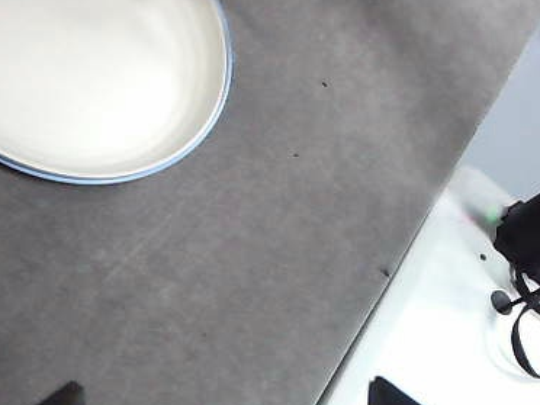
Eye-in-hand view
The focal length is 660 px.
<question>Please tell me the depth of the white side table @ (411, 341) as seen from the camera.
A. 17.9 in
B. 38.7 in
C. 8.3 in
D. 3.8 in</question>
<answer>A. 17.9 in</answer>
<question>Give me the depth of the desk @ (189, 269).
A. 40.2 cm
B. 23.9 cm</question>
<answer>A. 40.2 cm</answer>
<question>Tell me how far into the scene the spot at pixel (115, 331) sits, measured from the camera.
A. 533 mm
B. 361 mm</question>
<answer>B. 361 mm</answer>
